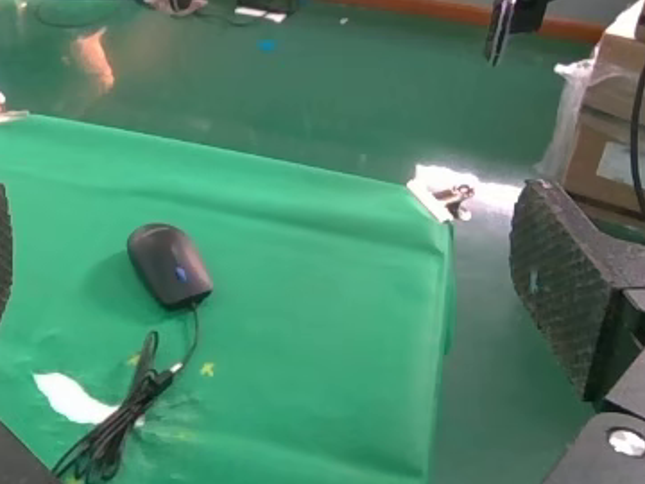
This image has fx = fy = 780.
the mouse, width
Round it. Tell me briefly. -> Maybe 0.06 m.
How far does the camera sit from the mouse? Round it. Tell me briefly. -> The mouse sits about 0.73 m away.
